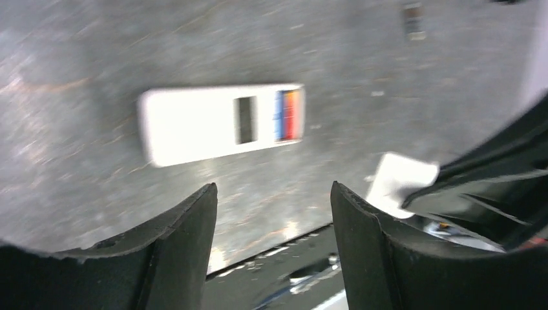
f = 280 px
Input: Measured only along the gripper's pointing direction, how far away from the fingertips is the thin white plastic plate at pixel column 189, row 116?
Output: 66 millimeters
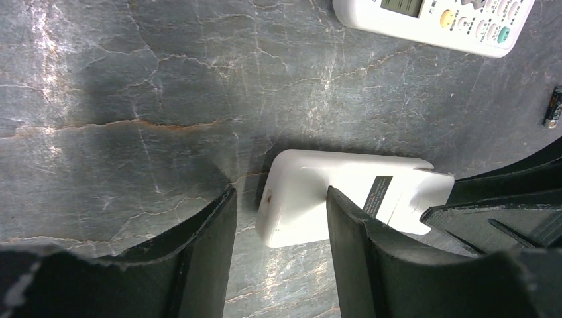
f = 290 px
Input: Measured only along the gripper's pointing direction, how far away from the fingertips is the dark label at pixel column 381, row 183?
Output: 20 millimeters
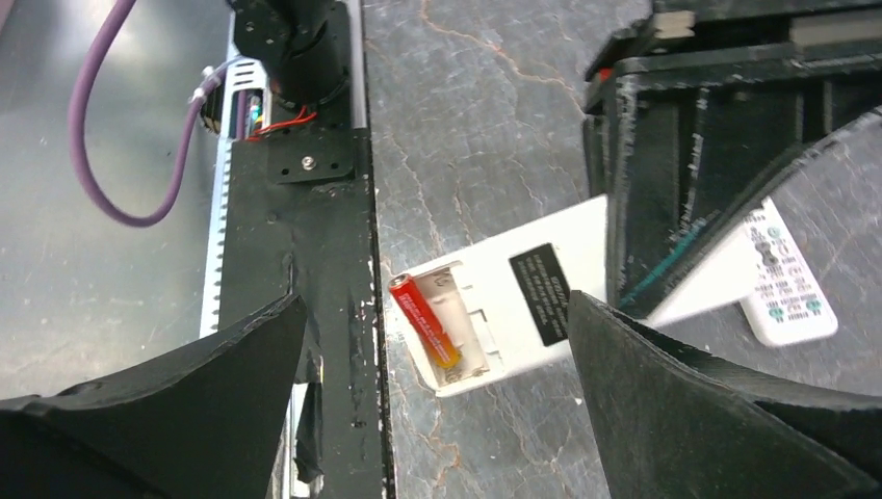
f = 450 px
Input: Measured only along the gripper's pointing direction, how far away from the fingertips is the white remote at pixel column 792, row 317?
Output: 66 millimeters
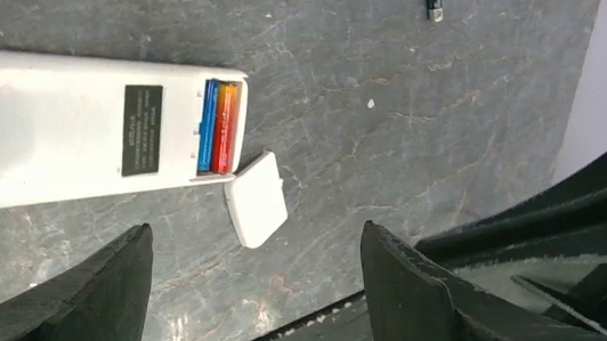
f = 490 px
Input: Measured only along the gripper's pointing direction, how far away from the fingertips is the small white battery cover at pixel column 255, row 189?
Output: 88 millimeters
